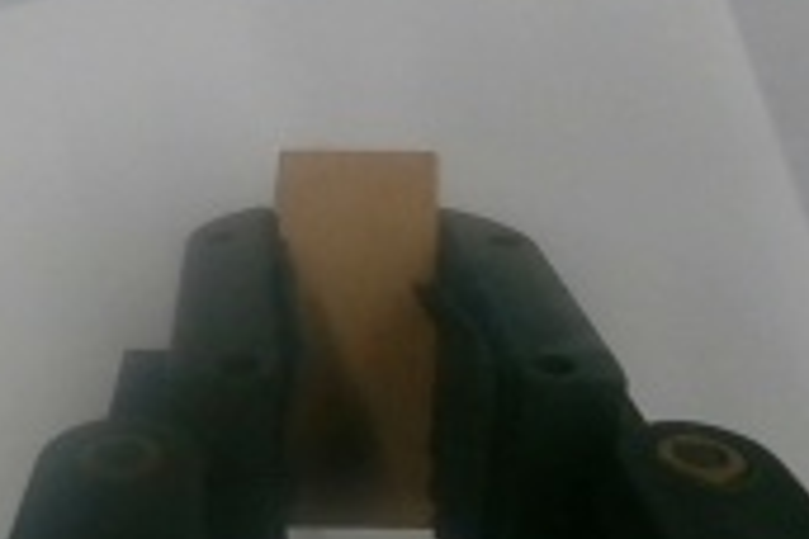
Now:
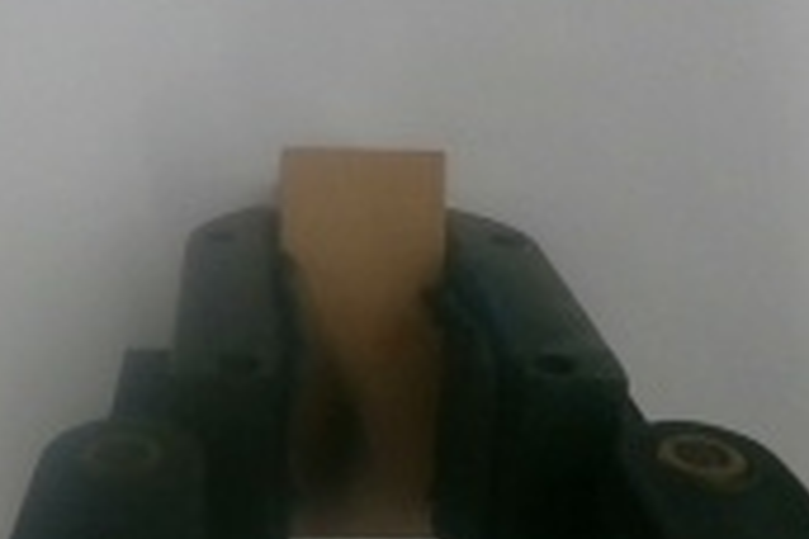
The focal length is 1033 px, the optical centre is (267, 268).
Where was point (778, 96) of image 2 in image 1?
[653, 134]
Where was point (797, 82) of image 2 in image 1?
[668, 121]
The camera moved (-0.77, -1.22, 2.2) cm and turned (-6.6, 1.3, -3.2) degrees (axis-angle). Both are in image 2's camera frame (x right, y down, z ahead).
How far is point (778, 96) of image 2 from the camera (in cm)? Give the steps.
Same point in image 1: (653, 134)
Lens distortion: small
Without the rotation = (653, 134) rotated by (6.6, -1.3, 3.2) degrees = (644, 34)
Shift in x = 644 - 778 = -134 px
Pixels from centre = 644 - 267 = 377 px
Depth = (focal length × move right - pixels from centre × move ahead) / shift = (1033 × (-0.77) - 377 × 2.2) / (-134) = (-795.41 - 829.4) / (-134) = -1624.81 / (-134) = 12.1 cm
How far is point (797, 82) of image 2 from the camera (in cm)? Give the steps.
Same point in image 1: (668, 121)
Lens distortion: small
Without the rotation = (668, 121) rotated by (6.6, -1.3, 3.2) degrees = (661, 21)
Shift in x = 661 - 797 = -136 px
Pixels from centre = 661 - 267 = 394 px
Depth = (focal length × move right - pixels from centre × move ahead) / shift = (1033 × (-0.77) - 394 × 2.2) / (-136) = (-795.41 - 866.8) / (-136) = -1662.21 / (-136) = 12.2 cm
